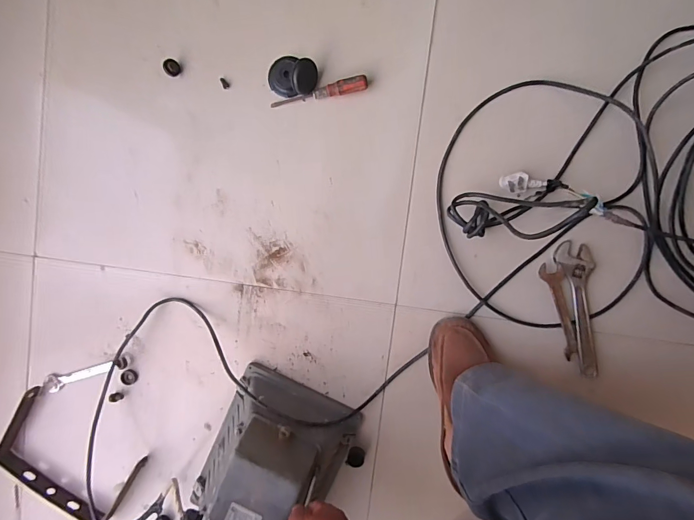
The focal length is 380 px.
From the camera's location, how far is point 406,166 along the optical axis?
56.6 cm

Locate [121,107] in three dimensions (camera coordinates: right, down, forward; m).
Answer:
(-0.340, -0.230, 0.576)

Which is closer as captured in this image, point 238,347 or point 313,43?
point 313,43

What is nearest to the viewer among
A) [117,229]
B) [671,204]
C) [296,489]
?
[296,489]

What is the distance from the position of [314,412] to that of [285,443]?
82mm

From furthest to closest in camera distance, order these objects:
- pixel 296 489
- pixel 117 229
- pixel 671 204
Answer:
pixel 117 229 → pixel 671 204 → pixel 296 489

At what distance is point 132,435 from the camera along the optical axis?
2.172 feet

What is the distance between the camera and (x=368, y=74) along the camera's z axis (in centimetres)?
55.3

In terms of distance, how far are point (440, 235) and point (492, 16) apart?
326mm

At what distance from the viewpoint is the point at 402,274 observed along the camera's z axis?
58.2cm

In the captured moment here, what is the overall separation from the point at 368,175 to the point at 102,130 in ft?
1.350

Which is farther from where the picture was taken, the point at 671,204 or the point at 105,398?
the point at 105,398

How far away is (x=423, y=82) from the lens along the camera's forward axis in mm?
554

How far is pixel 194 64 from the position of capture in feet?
1.876

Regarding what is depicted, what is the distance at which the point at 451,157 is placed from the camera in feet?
1.831

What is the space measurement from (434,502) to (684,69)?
71.7cm

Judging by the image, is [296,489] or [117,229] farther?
[117,229]

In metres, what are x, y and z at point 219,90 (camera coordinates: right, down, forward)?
(-0.191, -0.254, 0.573)

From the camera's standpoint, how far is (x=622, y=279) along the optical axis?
0.542 metres

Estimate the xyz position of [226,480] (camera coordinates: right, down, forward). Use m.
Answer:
(-0.144, 0.264, 0.455)

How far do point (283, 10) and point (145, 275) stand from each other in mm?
452

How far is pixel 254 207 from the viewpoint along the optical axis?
587 mm

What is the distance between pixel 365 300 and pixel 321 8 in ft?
1.424
